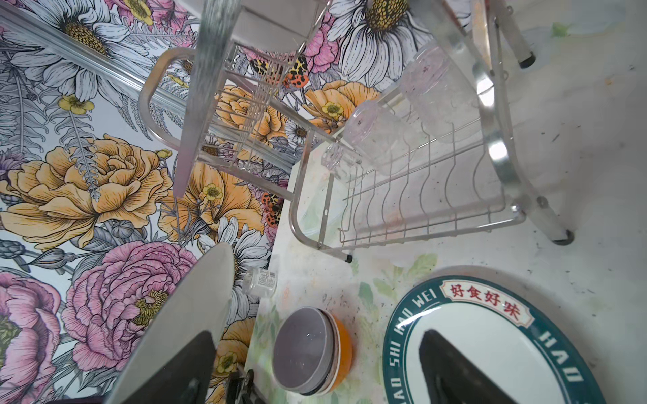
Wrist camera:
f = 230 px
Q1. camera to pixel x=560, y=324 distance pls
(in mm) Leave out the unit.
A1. 207

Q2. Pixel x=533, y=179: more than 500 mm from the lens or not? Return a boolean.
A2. false

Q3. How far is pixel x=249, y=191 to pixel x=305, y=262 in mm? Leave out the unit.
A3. 421

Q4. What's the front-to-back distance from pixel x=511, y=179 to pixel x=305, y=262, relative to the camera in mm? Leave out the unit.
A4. 447

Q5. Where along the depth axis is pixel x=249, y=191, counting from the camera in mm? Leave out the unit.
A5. 893

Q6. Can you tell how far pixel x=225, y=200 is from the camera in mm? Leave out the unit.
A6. 838

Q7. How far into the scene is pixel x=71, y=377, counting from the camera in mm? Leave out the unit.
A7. 561

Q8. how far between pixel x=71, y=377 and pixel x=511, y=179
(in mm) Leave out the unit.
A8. 943

